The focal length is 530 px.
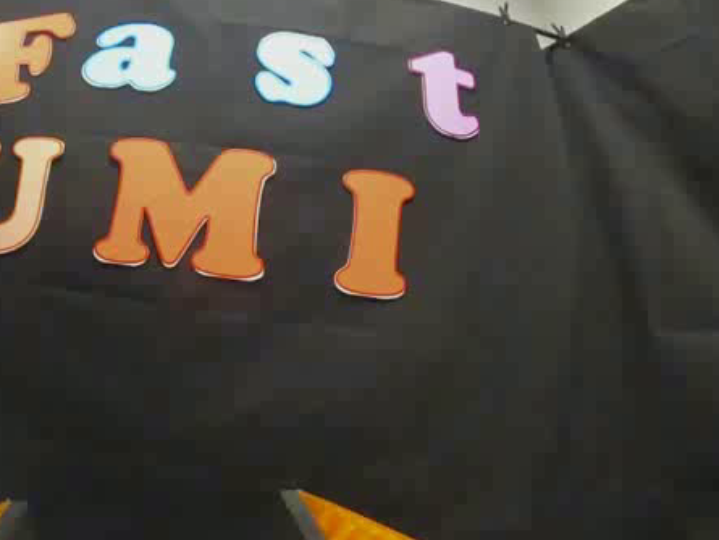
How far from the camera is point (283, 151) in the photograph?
3.810ft

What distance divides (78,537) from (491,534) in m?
0.999

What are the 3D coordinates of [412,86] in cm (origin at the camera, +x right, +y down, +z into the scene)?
(16.4, -51.4, 126.3)

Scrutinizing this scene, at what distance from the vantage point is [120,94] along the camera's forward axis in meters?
1.100

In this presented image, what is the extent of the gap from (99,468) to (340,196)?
34.57 inches

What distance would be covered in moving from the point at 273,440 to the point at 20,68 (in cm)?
121.7

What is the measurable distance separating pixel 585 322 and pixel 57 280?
4.182ft

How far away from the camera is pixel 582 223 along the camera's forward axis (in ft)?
4.293

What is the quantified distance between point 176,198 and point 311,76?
1.550ft

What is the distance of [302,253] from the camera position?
1137 millimetres

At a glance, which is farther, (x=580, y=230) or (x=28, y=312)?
(x=580, y=230)

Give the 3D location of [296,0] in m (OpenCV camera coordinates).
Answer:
(-0.100, -0.811, 1.241)

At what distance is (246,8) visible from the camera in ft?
3.959

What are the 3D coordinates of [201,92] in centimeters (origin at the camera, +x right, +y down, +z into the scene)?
(-34.2, -48.2, 114.3)

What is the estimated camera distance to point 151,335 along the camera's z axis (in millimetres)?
1049

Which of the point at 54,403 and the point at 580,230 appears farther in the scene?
the point at 580,230

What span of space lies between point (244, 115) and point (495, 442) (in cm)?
103.3

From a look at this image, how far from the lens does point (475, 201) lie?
1243mm

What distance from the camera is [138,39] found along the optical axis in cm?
113.0

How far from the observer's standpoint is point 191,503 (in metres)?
1.020
